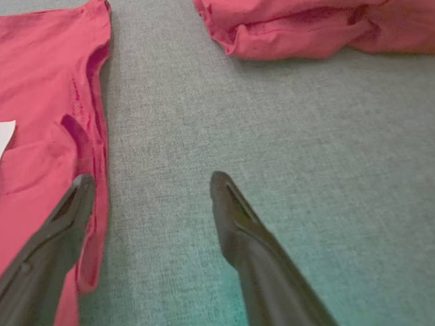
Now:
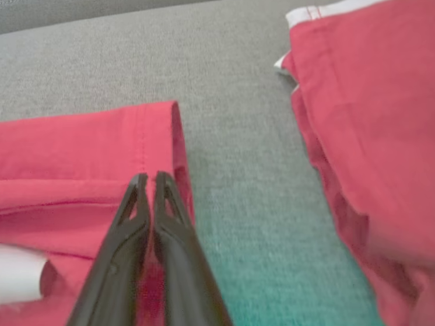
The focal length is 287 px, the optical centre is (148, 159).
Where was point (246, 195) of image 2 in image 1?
[160, 32]
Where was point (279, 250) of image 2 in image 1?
[178, 50]
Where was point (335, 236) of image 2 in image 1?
[209, 39]
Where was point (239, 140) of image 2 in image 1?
[156, 11]
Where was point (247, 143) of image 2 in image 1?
[161, 12]
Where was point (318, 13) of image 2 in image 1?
out of view
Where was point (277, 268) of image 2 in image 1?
[176, 56]
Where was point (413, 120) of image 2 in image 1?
out of view
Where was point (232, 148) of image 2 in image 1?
[152, 15]
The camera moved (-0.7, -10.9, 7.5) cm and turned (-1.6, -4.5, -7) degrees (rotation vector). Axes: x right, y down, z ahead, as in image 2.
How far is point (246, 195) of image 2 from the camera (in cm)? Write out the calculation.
Match in image 1: (160, 32)
Lens distortion: small
Without the rotation = (160, 32) rotated by (1.6, 4.5, 7) degrees = (199, 25)
Disparity in y = 25 - 195 = -170 px
Pixels from centre = 25 - 159 = -134 px
Depth = (focal length * move down - pixels from centre * move ahead) / disparity = (287 * (-10.9) - (-134) * 7.5) / (-170) = (-3128.3 - (-1005)) / (-170) = -2123.3 / (-170) = 12.5 cm
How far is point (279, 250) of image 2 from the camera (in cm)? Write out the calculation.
Match in image 1: (178, 50)
Lens distortion: small
Without the rotation = (178, 50) rotated by (1.6, 4.5, 7) degrees = (215, 45)
Disparity in y = 45 - 250 = -205 px
Pixels from centre = 45 - 159 = -114 px
Depth = (focal length * move down - pixels from centre * move ahead) / disparity = (287 * (-10.9) - (-114) * 7.5) / (-205) = (-3128.3 - (-855)) / (-205) = -2273.3 / (-205) = 11.1 cm
